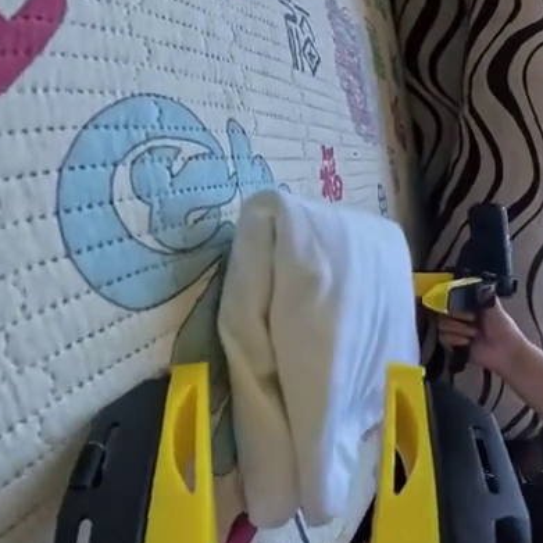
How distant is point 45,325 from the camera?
10.3 cm

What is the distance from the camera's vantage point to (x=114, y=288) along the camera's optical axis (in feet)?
0.418

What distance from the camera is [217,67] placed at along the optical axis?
0.628 feet

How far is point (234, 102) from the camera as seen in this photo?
20.4 cm

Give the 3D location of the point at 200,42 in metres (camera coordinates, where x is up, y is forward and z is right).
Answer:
(0.115, 0.179, -0.036)

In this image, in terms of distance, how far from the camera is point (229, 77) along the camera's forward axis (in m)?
0.201

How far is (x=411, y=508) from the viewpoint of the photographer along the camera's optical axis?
0.065 meters

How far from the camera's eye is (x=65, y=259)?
111 mm

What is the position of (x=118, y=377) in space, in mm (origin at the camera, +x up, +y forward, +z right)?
(-34, 123, -52)

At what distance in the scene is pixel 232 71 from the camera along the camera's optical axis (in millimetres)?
205

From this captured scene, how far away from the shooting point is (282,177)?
0.818 feet
